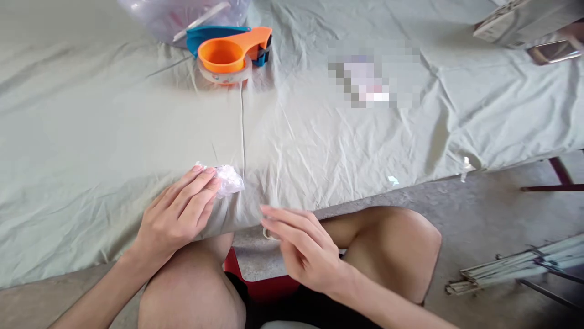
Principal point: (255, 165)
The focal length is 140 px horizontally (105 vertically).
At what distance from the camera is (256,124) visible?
0.930 feet

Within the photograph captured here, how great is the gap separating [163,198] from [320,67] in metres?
0.470

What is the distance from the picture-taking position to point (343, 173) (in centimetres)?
28.4

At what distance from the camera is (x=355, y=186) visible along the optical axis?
0.281 metres

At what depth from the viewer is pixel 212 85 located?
29.2 cm

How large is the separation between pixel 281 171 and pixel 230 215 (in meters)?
0.134

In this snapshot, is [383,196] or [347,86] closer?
[347,86]

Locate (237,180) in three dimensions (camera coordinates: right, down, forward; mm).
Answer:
(-26, 28, 207)

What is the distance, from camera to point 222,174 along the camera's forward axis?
0.202m

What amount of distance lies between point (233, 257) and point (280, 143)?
0.654 meters

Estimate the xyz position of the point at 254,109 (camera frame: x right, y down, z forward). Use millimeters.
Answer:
(-3, -149, 290)

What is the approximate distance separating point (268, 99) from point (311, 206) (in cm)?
29.4

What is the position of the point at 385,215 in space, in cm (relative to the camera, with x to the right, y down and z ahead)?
(29.5, 15.1, 32.6)

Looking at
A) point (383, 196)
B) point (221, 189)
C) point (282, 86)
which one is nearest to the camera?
point (221, 189)

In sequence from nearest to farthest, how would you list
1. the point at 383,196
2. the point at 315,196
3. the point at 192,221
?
the point at 192,221 → the point at 315,196 → the point at 383,196

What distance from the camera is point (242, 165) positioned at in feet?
0.866

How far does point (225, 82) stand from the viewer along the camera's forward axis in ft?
0.881

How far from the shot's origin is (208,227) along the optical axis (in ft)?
0.770

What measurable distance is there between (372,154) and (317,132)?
131 mm

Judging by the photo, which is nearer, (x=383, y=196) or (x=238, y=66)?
(x=238, y=66)

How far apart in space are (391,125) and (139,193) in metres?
0.532

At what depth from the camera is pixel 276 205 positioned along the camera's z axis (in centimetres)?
25.3

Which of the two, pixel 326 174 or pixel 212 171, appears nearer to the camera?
pixel 212 171
